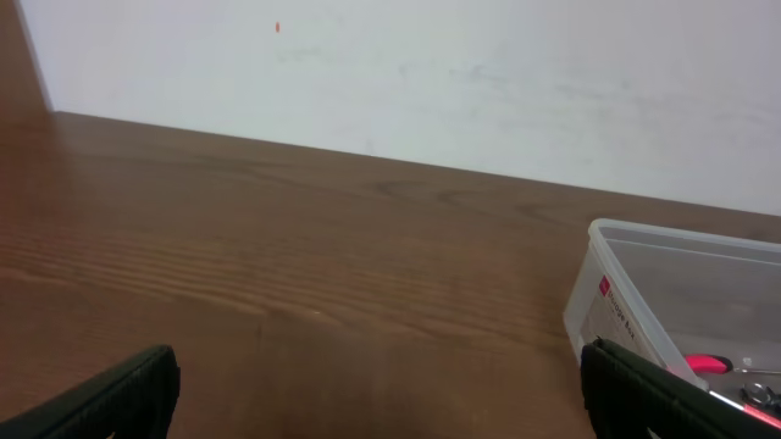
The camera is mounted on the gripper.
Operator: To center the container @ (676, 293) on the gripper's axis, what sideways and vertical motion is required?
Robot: Right: 25.4 centimeters, then down: 14.1 centimeters.
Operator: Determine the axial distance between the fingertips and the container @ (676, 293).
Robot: About 21.7 centimeters.
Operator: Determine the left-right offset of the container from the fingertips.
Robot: Right: 25.4 centimeters.
